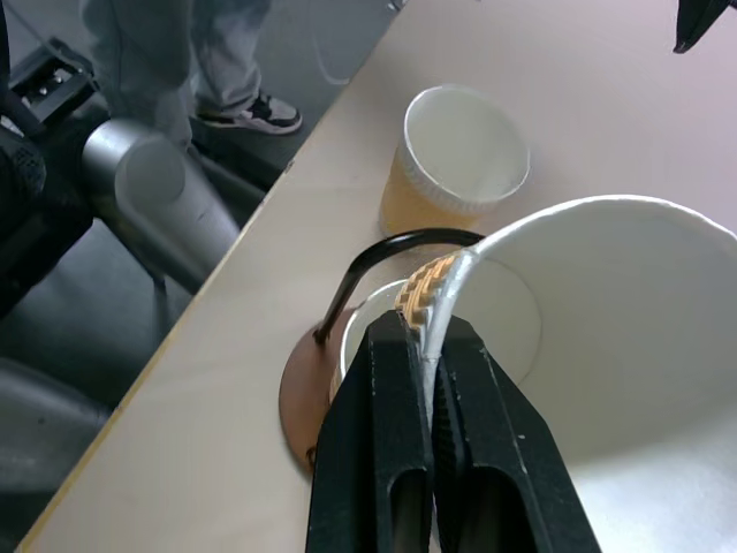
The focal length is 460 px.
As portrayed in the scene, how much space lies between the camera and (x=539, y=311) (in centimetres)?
13.8

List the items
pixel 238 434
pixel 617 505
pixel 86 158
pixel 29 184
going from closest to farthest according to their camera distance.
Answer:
pixel 617 505 < pixel 238 434 < pixel 29 184 < pixel 86 158

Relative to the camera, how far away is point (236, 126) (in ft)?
3.896

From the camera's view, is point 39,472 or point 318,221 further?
point 39,472

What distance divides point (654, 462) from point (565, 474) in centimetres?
8.5

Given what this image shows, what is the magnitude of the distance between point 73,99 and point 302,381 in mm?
976

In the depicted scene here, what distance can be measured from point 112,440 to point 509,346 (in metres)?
0.200

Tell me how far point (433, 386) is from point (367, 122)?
305 millimetres

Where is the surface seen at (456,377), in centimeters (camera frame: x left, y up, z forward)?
(-1.3, -1.4, 6.7)

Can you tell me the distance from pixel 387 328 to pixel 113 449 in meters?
0.211

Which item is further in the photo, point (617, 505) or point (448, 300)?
point (617, 505)

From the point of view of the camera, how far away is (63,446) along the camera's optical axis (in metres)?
0.391

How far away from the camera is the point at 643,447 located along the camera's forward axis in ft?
0.409

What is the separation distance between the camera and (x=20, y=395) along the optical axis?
36.5cm

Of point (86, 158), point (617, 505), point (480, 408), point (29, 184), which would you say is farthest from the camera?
point (86, 158)

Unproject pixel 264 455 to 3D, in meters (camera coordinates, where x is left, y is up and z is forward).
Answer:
(0.054, -0.092, 0.240)

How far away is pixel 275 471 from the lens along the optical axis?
0.239 meters

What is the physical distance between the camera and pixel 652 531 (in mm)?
116

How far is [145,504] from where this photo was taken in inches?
8.66

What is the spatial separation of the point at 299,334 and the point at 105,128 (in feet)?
0.854

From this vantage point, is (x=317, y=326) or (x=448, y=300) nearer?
(x=448, y=300)

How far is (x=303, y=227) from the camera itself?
0.297m

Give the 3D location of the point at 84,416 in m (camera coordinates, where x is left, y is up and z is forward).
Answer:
(0.258, -0.123, 0.411)
